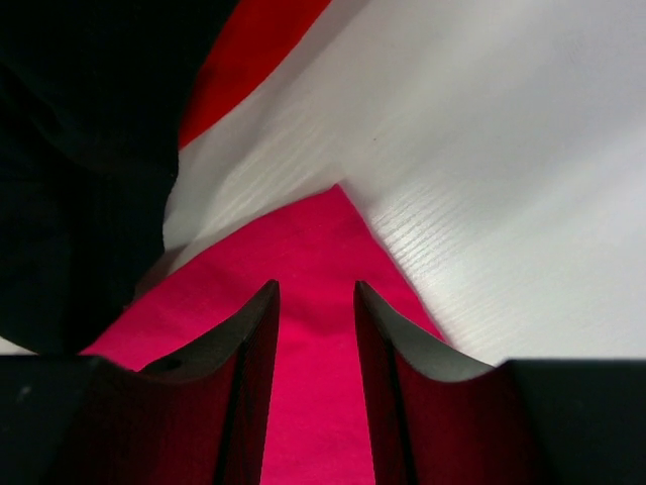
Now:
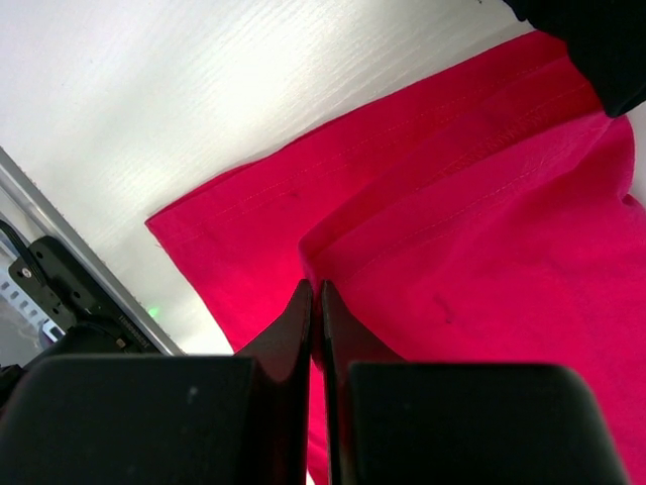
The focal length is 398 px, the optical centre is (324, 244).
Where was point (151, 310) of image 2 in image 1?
out of view
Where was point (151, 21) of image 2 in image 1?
out of view
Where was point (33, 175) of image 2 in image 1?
out of view
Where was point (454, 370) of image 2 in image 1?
on the gripper
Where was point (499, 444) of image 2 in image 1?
on the gripper
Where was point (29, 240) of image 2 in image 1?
out of view
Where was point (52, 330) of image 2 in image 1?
out of view
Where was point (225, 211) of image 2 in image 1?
out of view
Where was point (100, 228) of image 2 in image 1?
out of view
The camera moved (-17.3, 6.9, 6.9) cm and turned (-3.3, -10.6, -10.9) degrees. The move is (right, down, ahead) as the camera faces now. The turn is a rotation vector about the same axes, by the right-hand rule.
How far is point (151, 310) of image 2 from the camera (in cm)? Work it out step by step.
Match in image 1: out of view, so can't triangulate
Estimated depth ≈ 30.5 cm
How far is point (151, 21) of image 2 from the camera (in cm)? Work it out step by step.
Match in image 1: out of view, so can't triangulate
Estimated depth ≈ 19.4 cm
